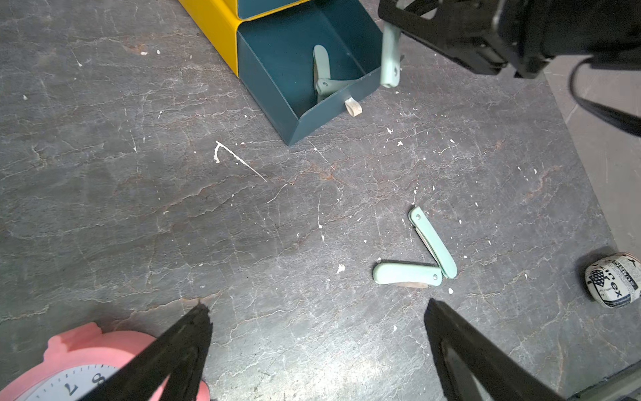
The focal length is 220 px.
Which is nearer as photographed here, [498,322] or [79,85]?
[79,85]

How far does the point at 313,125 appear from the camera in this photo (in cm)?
27.0

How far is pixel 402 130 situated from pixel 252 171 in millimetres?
235

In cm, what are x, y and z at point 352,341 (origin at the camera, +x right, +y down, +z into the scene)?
(3.5, 15.1, 24.1)

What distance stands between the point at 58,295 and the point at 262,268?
0.159m

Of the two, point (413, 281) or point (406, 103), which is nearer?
point (413, 281)

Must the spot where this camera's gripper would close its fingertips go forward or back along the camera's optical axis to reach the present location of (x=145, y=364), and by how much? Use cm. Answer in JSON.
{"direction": "back", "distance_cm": 3.2}

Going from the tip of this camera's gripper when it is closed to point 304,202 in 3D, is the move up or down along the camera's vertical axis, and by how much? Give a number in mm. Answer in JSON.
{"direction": "up", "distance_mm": 39}

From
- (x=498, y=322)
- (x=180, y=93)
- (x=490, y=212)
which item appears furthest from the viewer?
(x=490, y=212)

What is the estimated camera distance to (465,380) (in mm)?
79

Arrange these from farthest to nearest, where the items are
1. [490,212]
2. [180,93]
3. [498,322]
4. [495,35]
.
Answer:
[490,212] > [498,322] > [180,93] > [495,35]

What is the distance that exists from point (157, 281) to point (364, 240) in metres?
0.216

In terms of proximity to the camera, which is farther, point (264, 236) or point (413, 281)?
point (413, 281)

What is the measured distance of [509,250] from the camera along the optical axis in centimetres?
35.3

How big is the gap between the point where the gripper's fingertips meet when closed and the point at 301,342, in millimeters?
160

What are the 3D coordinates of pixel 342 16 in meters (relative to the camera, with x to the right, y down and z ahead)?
(0.033, -0.240, 0.327)

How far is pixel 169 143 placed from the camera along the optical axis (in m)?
0.237

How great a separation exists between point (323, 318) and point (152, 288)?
16.4cm

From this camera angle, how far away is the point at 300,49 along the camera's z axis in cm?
32.3

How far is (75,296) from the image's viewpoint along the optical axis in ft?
0.600

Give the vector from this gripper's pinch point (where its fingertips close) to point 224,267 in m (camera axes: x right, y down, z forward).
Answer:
(-0.094, 0.019, 0.127)

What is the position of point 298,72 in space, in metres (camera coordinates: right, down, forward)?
(-0.030, -0.155, 0.311)

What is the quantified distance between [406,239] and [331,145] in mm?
153

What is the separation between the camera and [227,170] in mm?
248

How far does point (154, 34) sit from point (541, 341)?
639 mm

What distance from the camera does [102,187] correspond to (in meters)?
0.208

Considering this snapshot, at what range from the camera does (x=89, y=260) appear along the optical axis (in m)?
0.192
